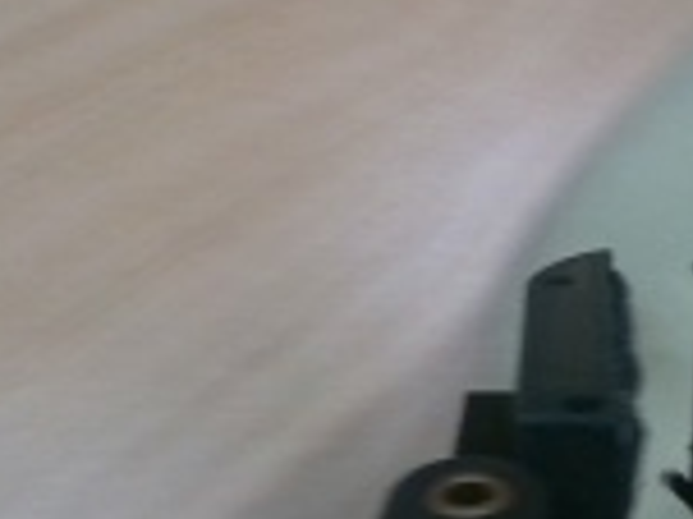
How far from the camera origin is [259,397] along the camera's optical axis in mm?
152

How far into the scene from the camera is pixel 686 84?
176mm

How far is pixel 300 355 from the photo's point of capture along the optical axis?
0.510ft

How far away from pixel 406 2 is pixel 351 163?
0.124 feet

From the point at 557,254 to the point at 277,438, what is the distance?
0.052 m

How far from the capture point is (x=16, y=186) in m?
0.175

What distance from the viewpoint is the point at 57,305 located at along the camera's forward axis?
163 millimetres

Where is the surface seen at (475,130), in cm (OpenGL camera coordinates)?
(2.3, 2.2, -17.4)

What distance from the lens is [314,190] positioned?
17.0 centimetres

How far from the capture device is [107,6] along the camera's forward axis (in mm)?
193

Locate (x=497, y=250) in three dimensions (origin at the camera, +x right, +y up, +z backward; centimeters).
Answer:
(2.5, 0.2, -16.2)

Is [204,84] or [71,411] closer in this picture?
[71,411]

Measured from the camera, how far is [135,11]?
19.2cm

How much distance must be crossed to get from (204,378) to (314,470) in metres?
0.022

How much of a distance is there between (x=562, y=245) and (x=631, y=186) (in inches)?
0.67

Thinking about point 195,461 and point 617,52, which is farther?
point 617,52

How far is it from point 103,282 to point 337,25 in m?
0.063

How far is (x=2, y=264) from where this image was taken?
0.167 meters

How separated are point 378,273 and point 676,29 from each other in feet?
0.251

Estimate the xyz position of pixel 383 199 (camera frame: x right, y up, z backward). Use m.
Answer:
(0.007, 0.010, -0.168)
